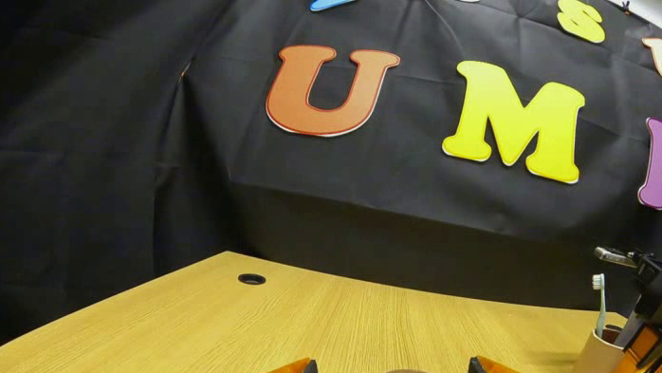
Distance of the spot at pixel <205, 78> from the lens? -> Measured from the camera, the spot at pixel <205, 78> is 68.7 cm away.
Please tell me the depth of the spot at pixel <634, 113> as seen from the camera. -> The distance between the lens and the spot at pixel <634, 113> is 49.0 cm.
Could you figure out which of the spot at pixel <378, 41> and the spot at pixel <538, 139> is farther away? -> Looking at the spot at pixel <378, 41> and the spot at pixel <538, 139>, the one further back is the spot at pixel <378, 41>.
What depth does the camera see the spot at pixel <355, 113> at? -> The distance from the camera to the spot at pixel <355, 113> comes out to 66.2 cm.
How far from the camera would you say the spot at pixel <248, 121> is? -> The distance from the camera to the spot at pixel <248, 121> is 68.8 cm.
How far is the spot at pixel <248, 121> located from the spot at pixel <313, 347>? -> The straight-line distance between the spot at pixel <248, 121> and the spot at pixel <313, 347> is 56.5 cm.
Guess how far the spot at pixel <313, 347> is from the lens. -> The spot at pixel <313, 347> is at a depth of 31.4 cm.
